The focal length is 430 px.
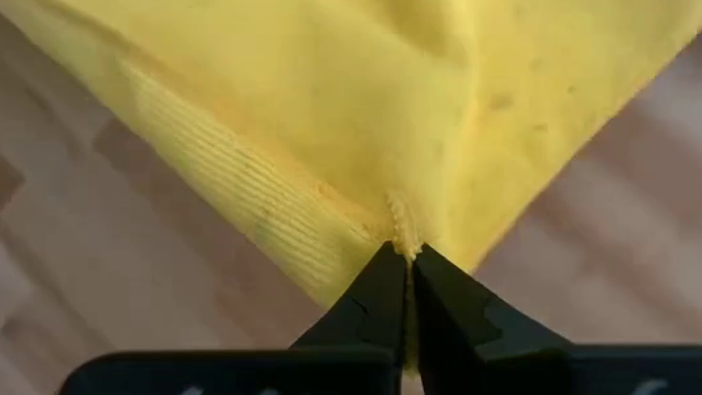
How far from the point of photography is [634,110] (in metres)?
0.211

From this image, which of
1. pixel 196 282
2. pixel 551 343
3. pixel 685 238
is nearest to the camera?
pixel 551 343

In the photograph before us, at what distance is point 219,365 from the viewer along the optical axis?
3.6cm

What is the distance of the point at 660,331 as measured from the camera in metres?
0.207

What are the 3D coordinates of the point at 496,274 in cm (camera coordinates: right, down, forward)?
(7.7, 4.1, 22.1)

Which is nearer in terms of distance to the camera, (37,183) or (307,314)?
(307,314)

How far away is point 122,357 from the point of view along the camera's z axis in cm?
3.7

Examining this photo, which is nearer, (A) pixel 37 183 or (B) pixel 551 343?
(B) pixel 551 343

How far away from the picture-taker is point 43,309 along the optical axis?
264 mm

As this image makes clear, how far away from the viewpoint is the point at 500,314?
2.66 inches

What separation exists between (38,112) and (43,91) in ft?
0.044

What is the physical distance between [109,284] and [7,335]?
7.5 cm

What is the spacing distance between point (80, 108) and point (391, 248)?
0.813 ft

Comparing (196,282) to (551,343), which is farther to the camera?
(196,282)

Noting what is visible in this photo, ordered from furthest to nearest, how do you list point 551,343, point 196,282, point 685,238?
point 196,282 > point 685,238 > point 551,343

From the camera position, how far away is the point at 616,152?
8.37 inches

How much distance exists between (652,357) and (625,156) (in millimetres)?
214

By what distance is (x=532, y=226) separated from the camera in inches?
8.61

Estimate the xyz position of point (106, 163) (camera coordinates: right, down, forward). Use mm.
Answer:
(-146, -21, 260)

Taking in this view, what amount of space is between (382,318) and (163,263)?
0.218 metres

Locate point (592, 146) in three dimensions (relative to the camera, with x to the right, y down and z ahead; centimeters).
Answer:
(12.5, -2.6, 21.4)

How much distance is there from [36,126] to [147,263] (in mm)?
113

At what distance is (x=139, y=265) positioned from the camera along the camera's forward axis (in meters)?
0.255
